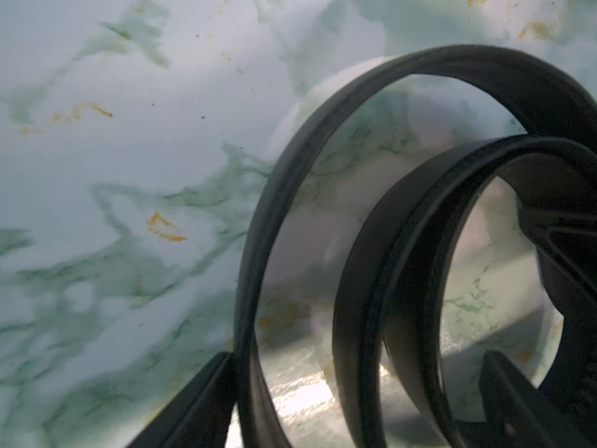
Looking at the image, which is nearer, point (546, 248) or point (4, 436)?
point (4, 436)

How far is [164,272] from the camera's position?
11.8 centimetres

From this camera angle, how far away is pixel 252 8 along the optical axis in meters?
0.115

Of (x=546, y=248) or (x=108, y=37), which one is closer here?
(x=108, y=37)

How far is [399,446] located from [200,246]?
0.365 ft

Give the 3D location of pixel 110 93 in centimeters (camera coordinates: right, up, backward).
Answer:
(-5.7, 3.9, -11.0)

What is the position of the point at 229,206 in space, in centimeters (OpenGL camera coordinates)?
(-2.3, 0.7, -12.0)

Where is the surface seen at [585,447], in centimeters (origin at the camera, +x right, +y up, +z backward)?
(5.5, -4.0, -6.0)

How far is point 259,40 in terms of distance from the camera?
0.117 meters

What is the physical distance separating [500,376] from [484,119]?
10.5 centimetres

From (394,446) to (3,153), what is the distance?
16.5 cm

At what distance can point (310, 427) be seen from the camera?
13.3 cm

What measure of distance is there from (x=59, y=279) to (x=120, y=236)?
1.9 cm

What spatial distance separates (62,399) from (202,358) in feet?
0.125

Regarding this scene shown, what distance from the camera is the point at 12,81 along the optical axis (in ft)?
0.346

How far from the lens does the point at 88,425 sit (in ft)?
0.389

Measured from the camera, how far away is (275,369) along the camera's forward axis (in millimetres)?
129

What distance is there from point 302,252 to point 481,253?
0.084 meters

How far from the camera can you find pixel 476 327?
0.480 feet

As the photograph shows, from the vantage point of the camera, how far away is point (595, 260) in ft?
0.406
